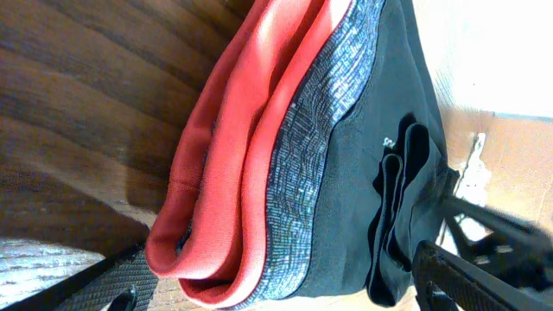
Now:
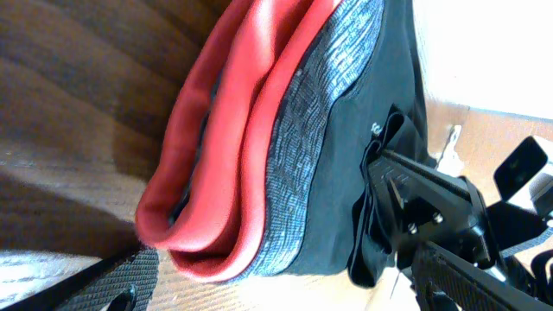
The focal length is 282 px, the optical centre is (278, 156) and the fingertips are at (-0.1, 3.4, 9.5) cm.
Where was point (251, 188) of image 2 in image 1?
[251, 217]
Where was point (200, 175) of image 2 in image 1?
[201, 209]
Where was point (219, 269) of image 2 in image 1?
[224, 297]
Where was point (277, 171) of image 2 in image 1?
[278, 198]
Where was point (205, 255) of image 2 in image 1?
[210, 283]
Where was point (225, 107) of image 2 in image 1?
[223, 143]
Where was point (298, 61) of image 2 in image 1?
[292, 94]
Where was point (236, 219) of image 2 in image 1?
[238, 248]
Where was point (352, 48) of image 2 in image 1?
[346, 76]
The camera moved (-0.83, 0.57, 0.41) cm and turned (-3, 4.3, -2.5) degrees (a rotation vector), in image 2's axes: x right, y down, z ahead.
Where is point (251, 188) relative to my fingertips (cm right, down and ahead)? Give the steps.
Match in image 1: (251, 217)
Lens distortion: small
With the camera's turn undone = (251, 217) rotated by (3, -4.3, 2.5) degrees = (227, 201)
Disparity in x = 227 - 251 = -24 px
Pixels from centre = 227 - 278 = -51 px
Depth = (focal length × move right - pixels from centre × move ahead) / disparity = (282 × (-0.83) - (-51) × 0.41) / (-24) = (-234.06 - (-20.91)) / (-24) = -213.15 / (-24) = 8.9 cm
Right of the camera = (x - centre x) × depth / focal length = (251 - 278) × 8.9 / 282 = -0.9 cm
Down from the camera = (y - centre y) × depth / focal length = (188 - 156) × 8.9 / 282 = 1.0 cm
Offset = (right, down, depth) - fingertips = (-0.9, 1.0, 8.9) - (-0.1, 3.4, 9.5) = (-0.8, -2.4, -0.6) cm
Between the fingers? no
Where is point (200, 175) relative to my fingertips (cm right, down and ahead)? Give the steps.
Match in image 1: (201, 209)
Lens distortion: small
With the camera's turn undone = (201, 209) rotated by (3, -4.3, 2.5) degrees = (177, 191)
Disparity in x = 177 - 200 = -23 px
Pixels from centre = 177 - 278 = -101 px
Depth = (focal length × move right - pixels from centre × move ahead) / disparity = (282 × (-0.83) - (-101) × 0.41) / (-23) = (-234.06 - (-41.41)) / (-23) = -192.65 / (-23) = 8.4 cm
Right of the camera = (x - centre x) × depth / focal length = (200 - 278) × 8.4 / 282 = -2.3 cm
Down from the camera = (y - centre y) × depth / focal length = (175 - 156) × 8.4 / 282 = 0.6 cm
Offset = (right, down, depth) - fingertips = (-2.3, 0.6, 8.4) - (-0.1, 3.4, 9.5) = (-2.2, -2.8, -1.1) cm
Between the fingers? no
